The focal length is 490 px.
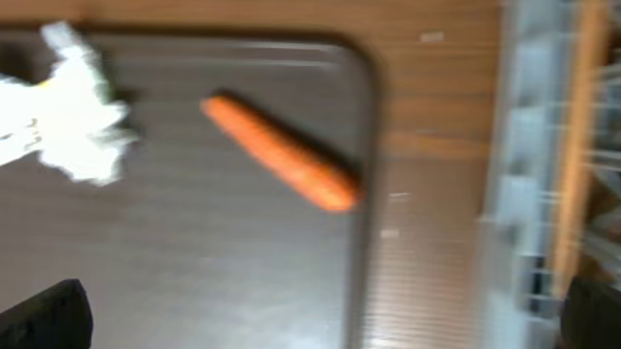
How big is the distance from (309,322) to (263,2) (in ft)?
0.83

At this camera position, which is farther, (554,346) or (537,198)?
(554,346)

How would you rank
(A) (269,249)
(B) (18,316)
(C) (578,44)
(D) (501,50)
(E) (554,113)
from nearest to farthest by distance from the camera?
(B) (18,316) → (E) (554,113) → (C) (578,44) → (D) (501,50) → (A) (269,249)

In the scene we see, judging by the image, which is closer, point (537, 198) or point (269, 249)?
point (537, 198)

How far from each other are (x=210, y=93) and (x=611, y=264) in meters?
0.32

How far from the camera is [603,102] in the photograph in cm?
31.8

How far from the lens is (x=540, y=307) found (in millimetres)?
335

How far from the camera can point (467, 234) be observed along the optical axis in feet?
1.18

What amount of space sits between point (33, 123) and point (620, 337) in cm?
43.0

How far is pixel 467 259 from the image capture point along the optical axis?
1.189 ft

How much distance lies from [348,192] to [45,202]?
265 mm

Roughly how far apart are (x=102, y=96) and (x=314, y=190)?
7.38 inches

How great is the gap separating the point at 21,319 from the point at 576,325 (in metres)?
0.10

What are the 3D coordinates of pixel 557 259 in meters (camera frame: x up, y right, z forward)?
(-0.057, 0.167, 0.330)

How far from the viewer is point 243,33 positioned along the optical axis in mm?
378

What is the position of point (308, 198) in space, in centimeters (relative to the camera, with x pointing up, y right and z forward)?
(-1.8, -0.2, 37.8)

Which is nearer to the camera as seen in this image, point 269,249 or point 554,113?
point 554,113

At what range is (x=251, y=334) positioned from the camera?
0.40 meters

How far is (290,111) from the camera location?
0.38m

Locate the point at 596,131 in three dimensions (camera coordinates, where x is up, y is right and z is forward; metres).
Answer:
(0.029, 0.191, 0.320)

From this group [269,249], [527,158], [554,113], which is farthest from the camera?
[269,249]

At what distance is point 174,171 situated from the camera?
1.305 feet

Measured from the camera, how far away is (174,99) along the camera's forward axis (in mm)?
392
